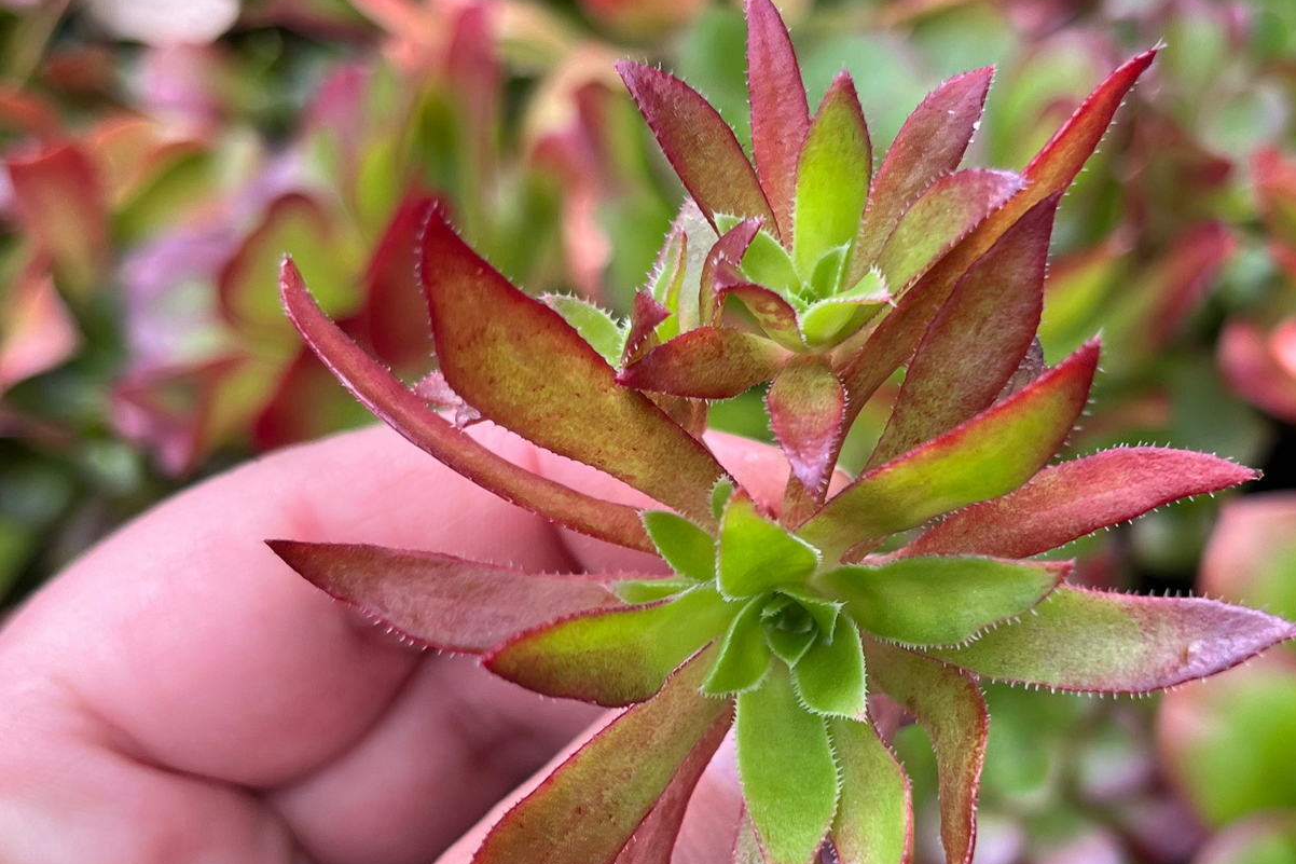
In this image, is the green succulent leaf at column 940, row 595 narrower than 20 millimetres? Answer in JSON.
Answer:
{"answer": true}
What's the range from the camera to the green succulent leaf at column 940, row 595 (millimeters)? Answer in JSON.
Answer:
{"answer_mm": 147}
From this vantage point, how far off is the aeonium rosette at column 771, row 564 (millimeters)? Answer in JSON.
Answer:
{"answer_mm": 148}
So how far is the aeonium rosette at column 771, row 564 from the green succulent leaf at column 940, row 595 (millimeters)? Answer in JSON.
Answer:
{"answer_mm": 12}
